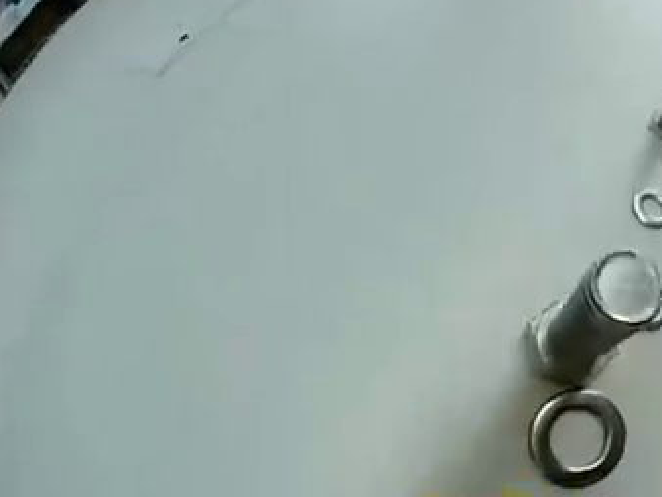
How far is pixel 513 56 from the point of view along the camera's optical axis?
0.193 meters

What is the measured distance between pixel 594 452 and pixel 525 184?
0.111m

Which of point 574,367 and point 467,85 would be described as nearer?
point 574,367

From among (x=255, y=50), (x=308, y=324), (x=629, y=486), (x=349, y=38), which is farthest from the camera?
(x=255, y=50)

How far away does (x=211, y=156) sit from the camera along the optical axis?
0.228m

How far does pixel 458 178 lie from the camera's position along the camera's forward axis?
17.1cm

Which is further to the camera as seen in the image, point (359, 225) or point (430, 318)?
point (359, 225)

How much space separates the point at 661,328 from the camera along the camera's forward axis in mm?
117

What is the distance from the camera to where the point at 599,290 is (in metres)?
0.075

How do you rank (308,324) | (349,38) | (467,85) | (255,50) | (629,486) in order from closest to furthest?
(629,486)
(308,324)
(467,85)
(349,38)
(255,50)

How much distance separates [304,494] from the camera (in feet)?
0.459

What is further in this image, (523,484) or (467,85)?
(467,85)

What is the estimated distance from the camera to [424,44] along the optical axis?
215 millimetres

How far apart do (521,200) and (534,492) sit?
0.376ft

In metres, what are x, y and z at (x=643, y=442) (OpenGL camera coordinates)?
(0.106, -0.067, -0.104)

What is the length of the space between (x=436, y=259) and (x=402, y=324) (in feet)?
0.094

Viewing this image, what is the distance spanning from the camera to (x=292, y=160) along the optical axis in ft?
0.671

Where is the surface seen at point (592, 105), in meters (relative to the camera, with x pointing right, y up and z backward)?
(0.119, 0.076, -0.166)

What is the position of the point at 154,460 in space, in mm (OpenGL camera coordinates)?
(-92, -91, -169)

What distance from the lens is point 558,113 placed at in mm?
169

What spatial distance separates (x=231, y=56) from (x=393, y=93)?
137 millimetres

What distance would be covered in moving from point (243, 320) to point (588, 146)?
17.0 cm

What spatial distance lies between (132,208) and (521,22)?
25.1cm
